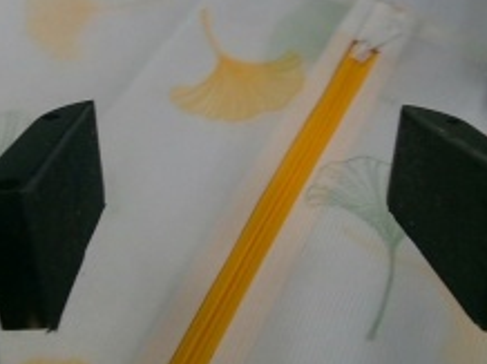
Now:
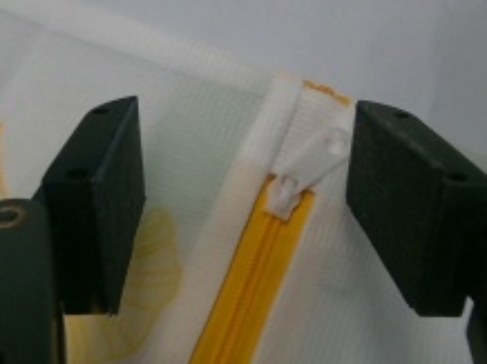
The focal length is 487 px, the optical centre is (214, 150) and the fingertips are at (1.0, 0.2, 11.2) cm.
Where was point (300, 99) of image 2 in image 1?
[373, 7]
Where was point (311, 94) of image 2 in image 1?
[381, 5]
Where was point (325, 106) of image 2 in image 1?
[388, 10]
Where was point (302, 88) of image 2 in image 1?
[375, 1]
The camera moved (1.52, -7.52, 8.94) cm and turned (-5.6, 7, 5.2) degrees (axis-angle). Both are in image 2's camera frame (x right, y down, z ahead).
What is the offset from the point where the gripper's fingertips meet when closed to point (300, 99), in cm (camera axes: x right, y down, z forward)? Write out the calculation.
Match in image 1: (373, 7)
Lens distortion: small
Without the rotation = (373, 7) rotated by (5.6, -7, -5.2) degrees = (298, -53)
Disparity in y = -53 - 99 = -152 px
Pixels from centre = -53 - 150 = -203 px
Depth = (focal length * move down - pixels from centre * move ahead) / disparity = (487 * (-7.52) - (-203) * 8.94) / (-152) = (-3662.24 - (-1814.82)) / (-152) = -1847.42 / (-152) = 12.2 cm
Right of the camera = (x - centre x) * depth / focal length = (300 - 214) * 12.2 / 487 = 2.2 cm
Down from the camera = (y - centre y) * depth / focal length = (99 - 150) * 12.2 / 487 = -1.3 cm
From the fingertips = (right, down, depth) - fingertips = (2.2, -1.3, 12.2) - (1.0, 0.2, 11.2) = (1.2, -1.5, 1.0) cm
Would closing now pinch that exact spot? maybe
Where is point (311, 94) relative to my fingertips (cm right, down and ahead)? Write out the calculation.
Match in image 1: (381, 5)
Lens distortion: small
Without the rotation = (381, 5) rotated by (5.6, -7, -5.2) degrees = (306, -55)
Disparity in y = -55 - 94 = -149 px
Pixels from centre = -55 - 150 = -205 px
Depth = (focal length * move down - pixels from centre * move ahead) / disparity = (487 * (-7.52) - (-205) * 8.94) / (-149) = (-3662.24 - (-1832.7)) / (-149) = -1829.54 / (-149) = 12.3 cm
Right of the camera = (x - centre x) * depth / focal length = (311 - 214) * 12.3 / 487 = 2.4 cm
Down from the camera = (y - centre y) * depth / focal length = (94 - 150) * 12.3 / 487 = -1.4 cm
From the fingertips = (right, down, depth) - fingertips = (2.4, -1.4, 12.3) - (1.0, 0.2, 11.2) = (1.4, -1.6, 1.1) cm
Would closing now pinch that exact spot? no
